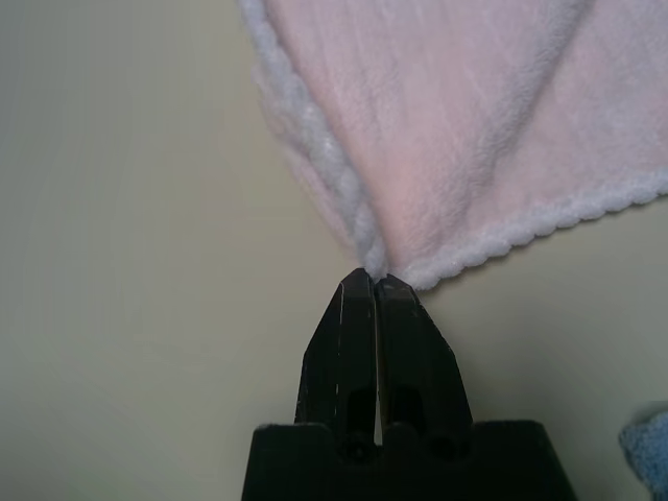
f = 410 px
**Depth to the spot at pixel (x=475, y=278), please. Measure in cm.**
About 14.3 cm.

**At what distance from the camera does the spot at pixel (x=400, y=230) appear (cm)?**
It's 13.4 cm away.

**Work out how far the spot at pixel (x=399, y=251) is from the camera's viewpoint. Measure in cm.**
Depth: 13.4 cm.

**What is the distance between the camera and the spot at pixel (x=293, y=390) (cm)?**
About 14.2 cm.

